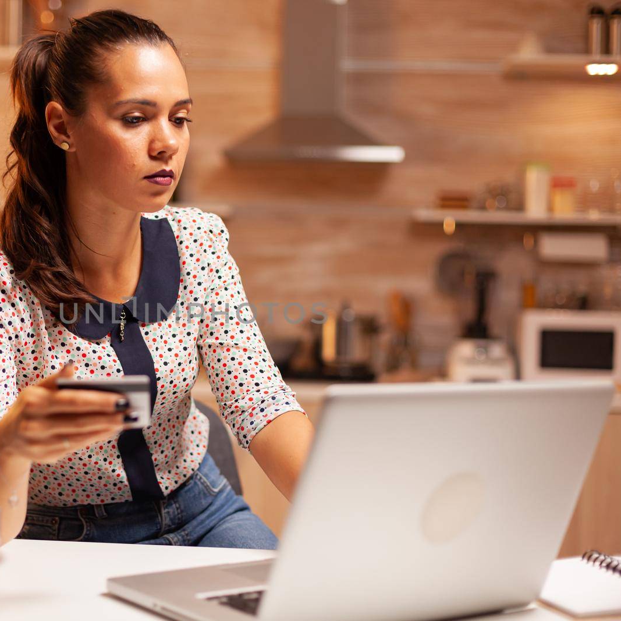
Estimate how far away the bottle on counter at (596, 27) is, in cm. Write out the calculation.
Edges: (597, 5), (595, 55)
Actual span ≈ 18.6 cm
Span in pixels = sqrt((597 - 595)^2 + (55 - 5)^2) = 50 px
Focal length ≈ 910 px
Distance = focal length * actual span / span in pixels = 910 * 18.6 / 50 = 338.5 cm
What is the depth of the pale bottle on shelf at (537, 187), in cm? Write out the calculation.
Edges: (538, 164), (535, 216)
Actual span ≈ 19.2 cm
Span in pixels = sqrt((538 - 535)^2 + (216 - 164)^2) = 52 px
Distance = focal length * actual span / span in pixels = 910 * 19.2 / 52 = 336.0 cm
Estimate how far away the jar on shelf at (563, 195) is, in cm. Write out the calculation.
Edges: (563, 175), (563, 215)
Actual span ≈ 14.6 cm
Span in pixels = 215 - 175 = 40 px
Distance = focal length * actual span / span in pixels = 910 * 14.6 / 40 = 332.1 cm
